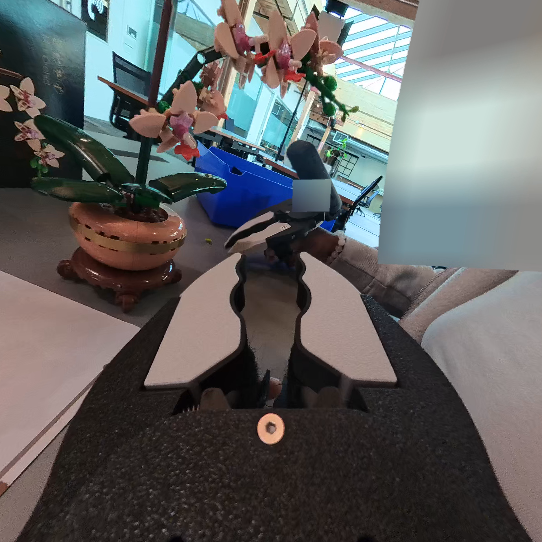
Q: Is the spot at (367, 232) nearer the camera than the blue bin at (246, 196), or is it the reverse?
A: blue bin at (246, 196)
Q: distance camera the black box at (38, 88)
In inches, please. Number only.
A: 9.7
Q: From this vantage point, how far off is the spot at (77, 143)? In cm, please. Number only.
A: 17.4
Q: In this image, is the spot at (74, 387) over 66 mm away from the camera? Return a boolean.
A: true
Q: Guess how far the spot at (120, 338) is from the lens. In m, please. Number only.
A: 0.167
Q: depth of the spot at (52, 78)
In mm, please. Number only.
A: 251
